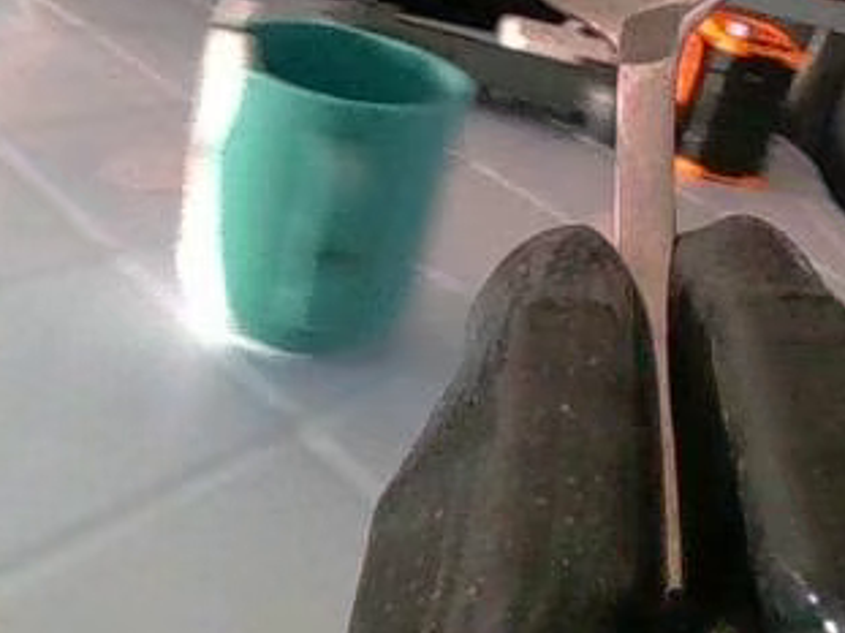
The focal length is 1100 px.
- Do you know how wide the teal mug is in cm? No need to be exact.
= 8
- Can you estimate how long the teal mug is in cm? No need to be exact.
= 11
